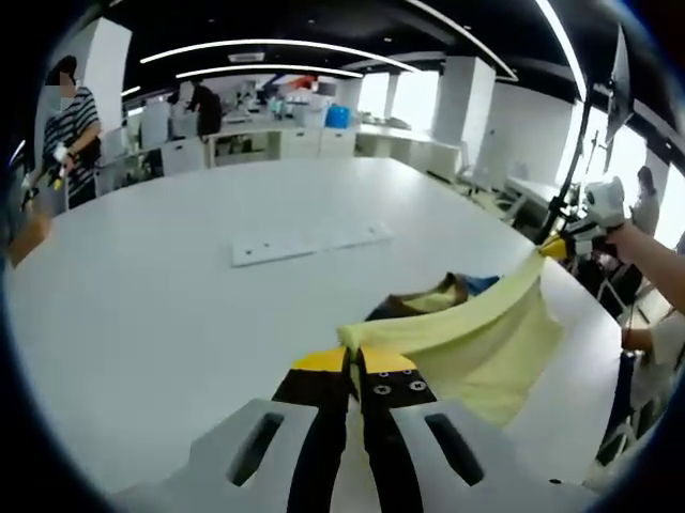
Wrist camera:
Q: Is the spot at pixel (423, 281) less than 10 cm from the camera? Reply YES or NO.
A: NO
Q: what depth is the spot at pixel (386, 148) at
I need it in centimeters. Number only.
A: 289.4
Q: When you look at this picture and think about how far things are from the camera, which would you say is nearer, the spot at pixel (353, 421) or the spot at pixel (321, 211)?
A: spot at pixel (353, 421)
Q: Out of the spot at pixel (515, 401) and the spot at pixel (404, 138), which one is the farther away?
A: spot at pixel (404, 138)
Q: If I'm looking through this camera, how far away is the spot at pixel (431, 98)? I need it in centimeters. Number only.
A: 379.1
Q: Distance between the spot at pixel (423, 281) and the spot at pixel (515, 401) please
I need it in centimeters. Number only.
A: 22.1
